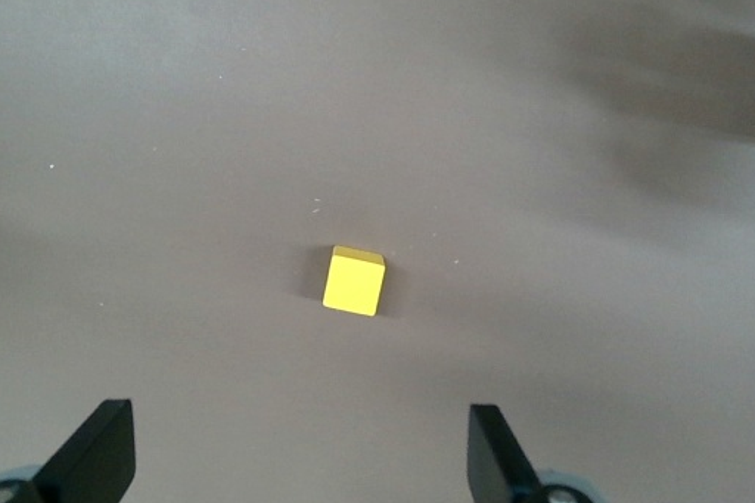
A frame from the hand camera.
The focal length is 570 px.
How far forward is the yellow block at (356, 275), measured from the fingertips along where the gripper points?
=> 35.4 cm
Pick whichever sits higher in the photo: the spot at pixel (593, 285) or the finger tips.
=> the spot at pixel (593, 285)
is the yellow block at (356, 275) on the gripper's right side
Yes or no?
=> yes
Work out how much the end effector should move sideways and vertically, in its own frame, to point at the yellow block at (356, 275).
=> right: 2.5 cm, then down: 4.1 cm
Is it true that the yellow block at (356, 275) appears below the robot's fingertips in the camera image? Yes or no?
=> no
